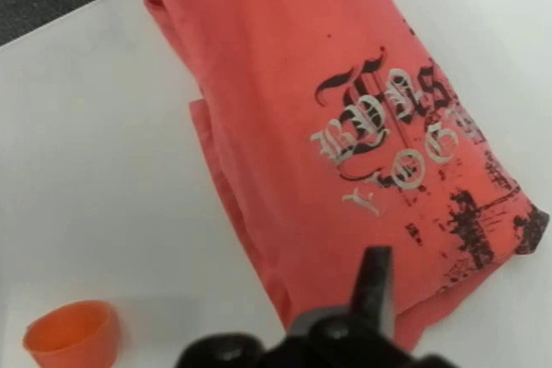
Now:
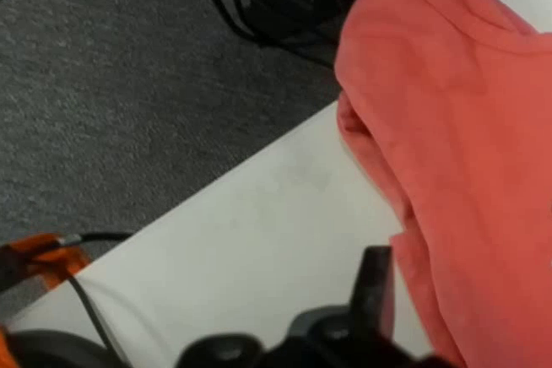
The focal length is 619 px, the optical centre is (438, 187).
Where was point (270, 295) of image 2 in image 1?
[79, 143]
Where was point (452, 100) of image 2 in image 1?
out of view
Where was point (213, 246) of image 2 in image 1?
[26, 91]
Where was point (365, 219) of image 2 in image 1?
[170, 86]
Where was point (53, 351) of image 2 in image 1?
out of view
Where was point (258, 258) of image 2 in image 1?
[69, 108]
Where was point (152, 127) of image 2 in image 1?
out of view
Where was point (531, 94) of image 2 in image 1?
out of view
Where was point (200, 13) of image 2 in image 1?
out of view
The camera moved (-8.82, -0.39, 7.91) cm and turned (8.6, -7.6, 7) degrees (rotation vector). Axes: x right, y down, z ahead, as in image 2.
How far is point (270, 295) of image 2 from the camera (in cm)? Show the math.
Match in image 1: (79, 143)
Lens distortion: small
Without the rotation = (79, 143) rotated by (-8.6, 7.6, -7) degrees = (183, 273)
Parallax in x = 183 - 270 = -87 px
Pixels from centre = 183 - 438 = -255 px
Depth = (focal length * move right - pixels from centre * move ahead) / parallax = (619 * (-8.82) - (-255) * 7.91) / (-87) = (-5459.58 - (-2017.05)) / (-87) = -3442.53 / (-87) = 39.6 cm
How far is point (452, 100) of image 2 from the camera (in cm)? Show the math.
Match in image 1: out of view, so can't triangulate
Estimated depth ~ 34.8 cm
